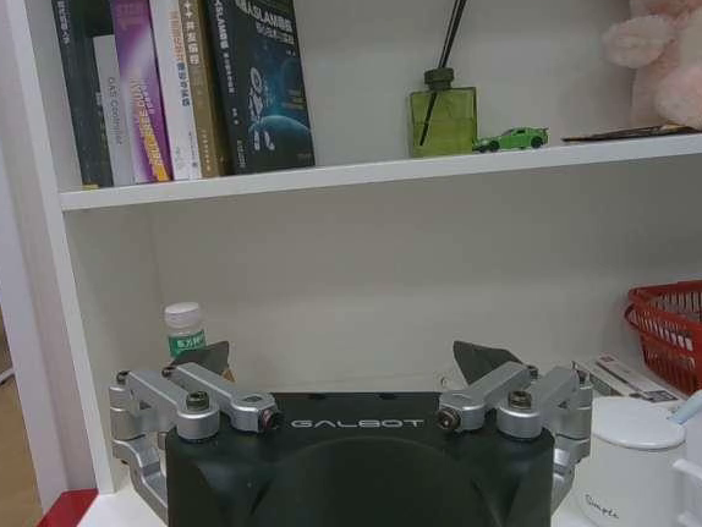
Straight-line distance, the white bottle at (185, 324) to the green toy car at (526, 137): 0.42 m.
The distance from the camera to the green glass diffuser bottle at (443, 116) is 0.66 m.
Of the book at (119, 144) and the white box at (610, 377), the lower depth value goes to the book.
